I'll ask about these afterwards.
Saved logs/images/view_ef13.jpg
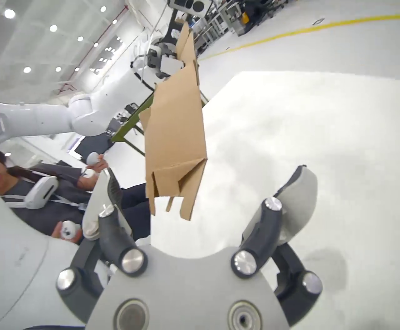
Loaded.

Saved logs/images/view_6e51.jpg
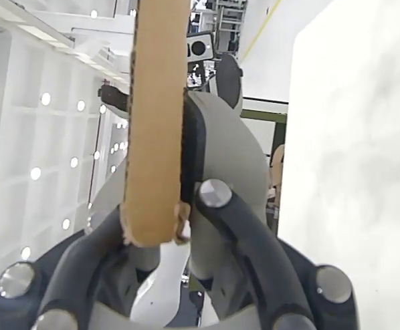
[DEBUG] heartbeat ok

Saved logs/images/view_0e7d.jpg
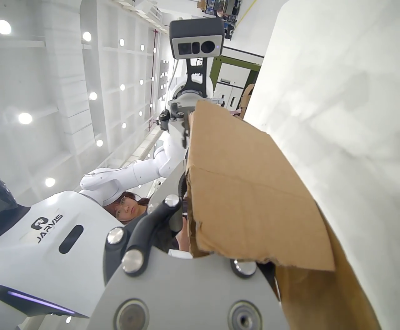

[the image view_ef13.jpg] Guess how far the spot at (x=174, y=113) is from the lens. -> 175 mm.
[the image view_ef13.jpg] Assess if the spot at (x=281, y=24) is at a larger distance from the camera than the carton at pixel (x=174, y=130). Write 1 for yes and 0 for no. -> 1
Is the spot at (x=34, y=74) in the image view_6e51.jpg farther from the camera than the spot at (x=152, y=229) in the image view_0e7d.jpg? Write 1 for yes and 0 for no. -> 1
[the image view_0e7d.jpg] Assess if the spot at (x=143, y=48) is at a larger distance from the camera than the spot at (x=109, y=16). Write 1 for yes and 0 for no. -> 1
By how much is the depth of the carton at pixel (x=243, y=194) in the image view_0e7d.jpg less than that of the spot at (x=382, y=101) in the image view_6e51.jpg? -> 300 mm.
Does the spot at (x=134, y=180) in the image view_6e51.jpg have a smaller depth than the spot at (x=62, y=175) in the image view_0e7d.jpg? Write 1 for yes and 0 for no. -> 1
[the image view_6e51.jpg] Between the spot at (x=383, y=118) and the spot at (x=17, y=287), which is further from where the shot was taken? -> The spot at (x=383, y=118).
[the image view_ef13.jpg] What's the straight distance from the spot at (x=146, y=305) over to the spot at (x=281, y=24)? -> 3596 mm.
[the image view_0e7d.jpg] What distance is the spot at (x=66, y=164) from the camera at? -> 4214 mm.
